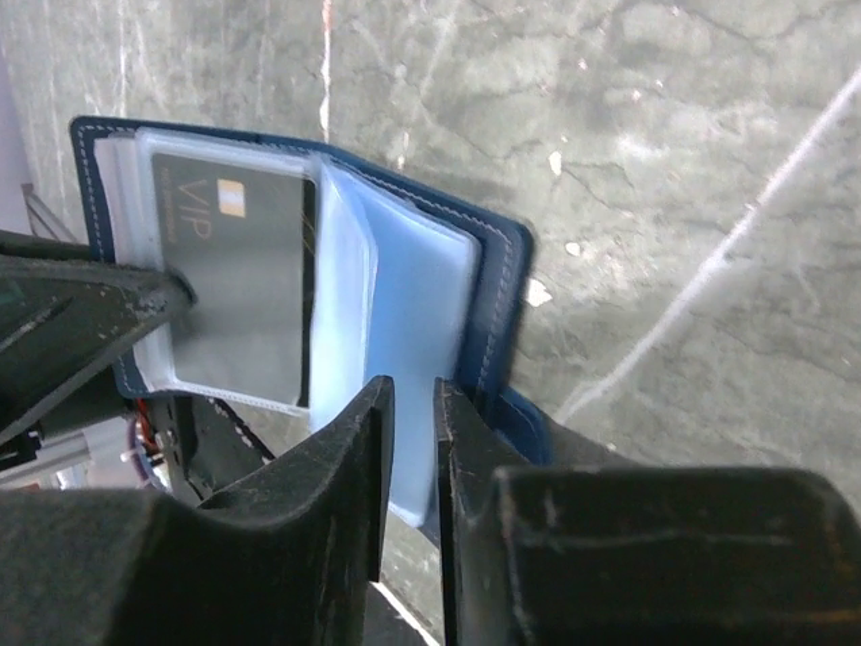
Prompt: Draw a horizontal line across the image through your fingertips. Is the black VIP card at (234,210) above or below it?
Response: above

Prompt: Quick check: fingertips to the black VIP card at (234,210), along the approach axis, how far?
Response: 6.0cm

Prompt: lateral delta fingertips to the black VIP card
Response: left: 5.7cm

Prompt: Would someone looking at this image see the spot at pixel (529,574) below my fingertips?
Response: yes

